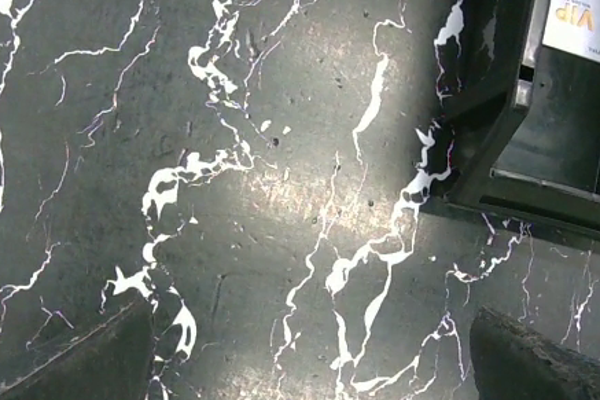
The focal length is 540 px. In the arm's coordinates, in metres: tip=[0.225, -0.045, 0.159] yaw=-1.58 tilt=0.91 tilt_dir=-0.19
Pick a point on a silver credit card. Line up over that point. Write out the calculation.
Silver credit card: pixel (586, 21)
Spot straight below the gripper: (253, 288)
Error right in the picture: about 0.205 m
Error up in the picture: about 0.164 m
Picture right, in the arm's axes = (cos(yaw), sin(yaw)) = (cos(-1.58), sin(-1.58)) = (-0.009, -1.000)
Picture up, in the arm's axes = (-sin(yaw), cos(yaw)) = (1.000, -0.009)
Move = error right * picture right + error up * picture up = 0.205 * (-0.009, -1.000) + 0.164 * (1.000, -0.009) = (0.162, -0.206) m
Goal = tip + move = (0.225, -0.045) + (0.162, -0.206) = (0.387, -0.251) m
Length of the move = sqrt(0.162^2 + (-0.206)^2) = 0.262 m
Lined up already (within 0.02 m)? 0.262 >= 0.02, so no
